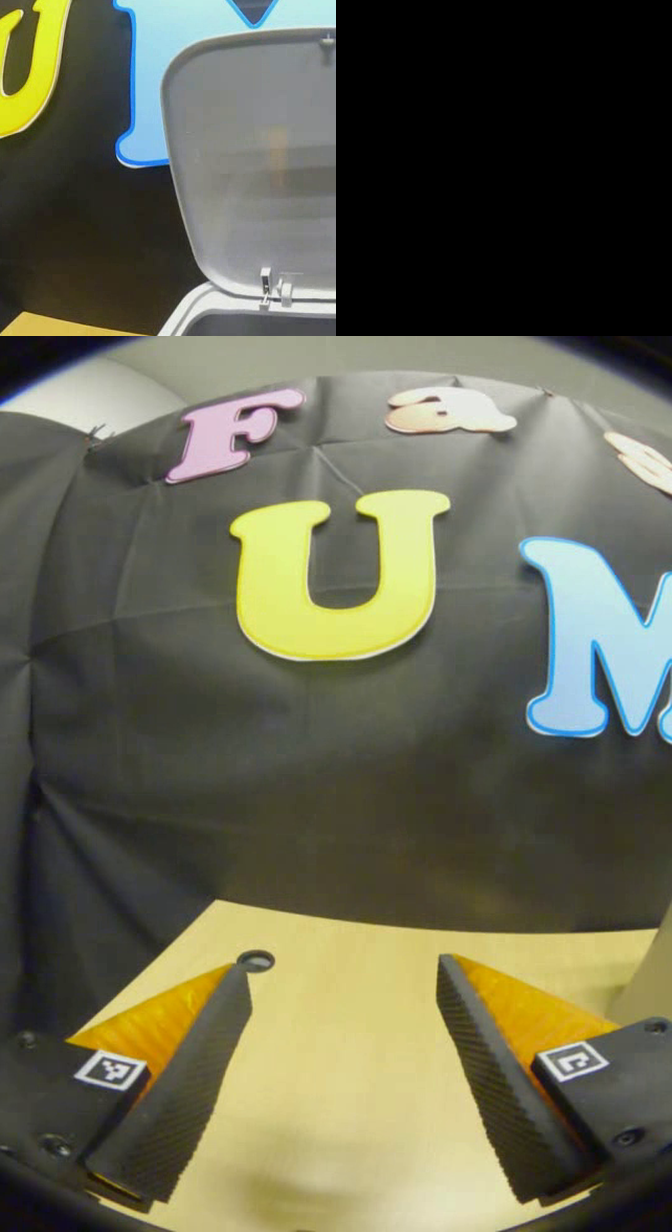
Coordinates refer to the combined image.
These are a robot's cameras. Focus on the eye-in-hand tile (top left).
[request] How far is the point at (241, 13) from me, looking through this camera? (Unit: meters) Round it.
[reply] 0.36 meters
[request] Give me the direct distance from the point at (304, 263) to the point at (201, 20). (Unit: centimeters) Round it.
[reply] 33 centimeters
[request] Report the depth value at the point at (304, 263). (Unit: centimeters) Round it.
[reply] 20 centimeters
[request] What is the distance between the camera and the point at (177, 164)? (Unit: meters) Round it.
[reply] 0.21 meters
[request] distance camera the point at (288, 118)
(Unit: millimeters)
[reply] 172 millimeters
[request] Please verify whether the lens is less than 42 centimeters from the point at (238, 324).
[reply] Yes
